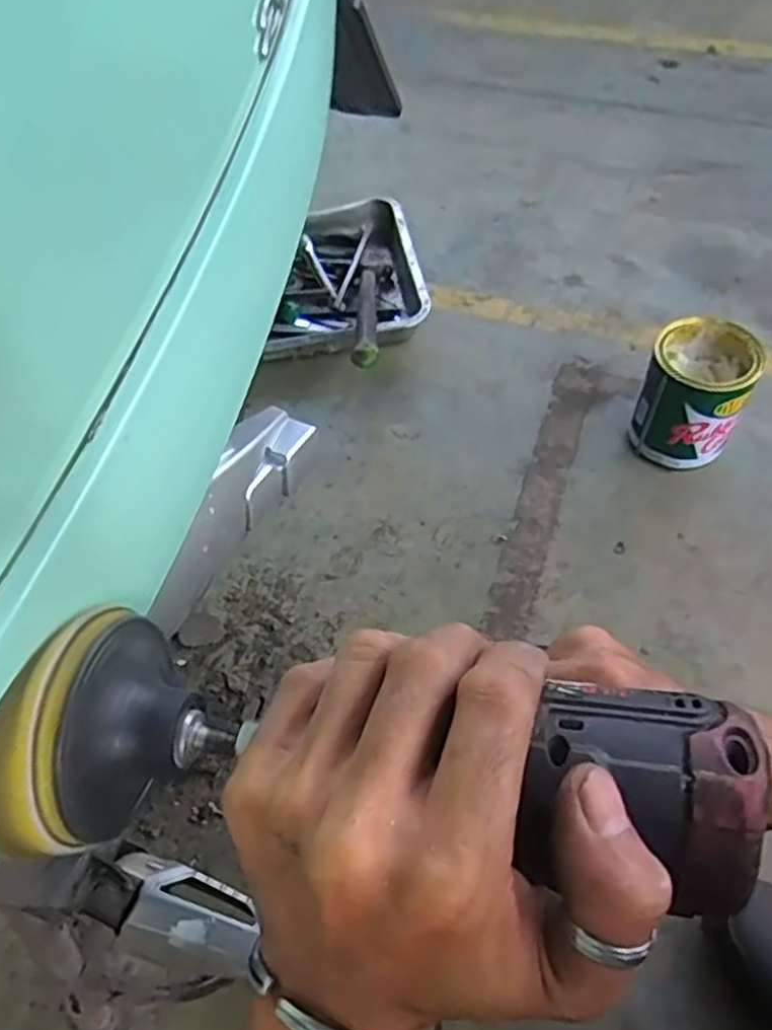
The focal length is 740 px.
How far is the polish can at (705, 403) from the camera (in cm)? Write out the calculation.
Opposite edges: (720, 319), (675, 470)
True size ~ 17.3 cm
Apparent size = sqrt((720 - 675)**2 + (470 - 319)**2) = 158 px
Distance from the camera = focal length * true size / apparent size = 740 * 17.3 / 158 = 81.0 cm
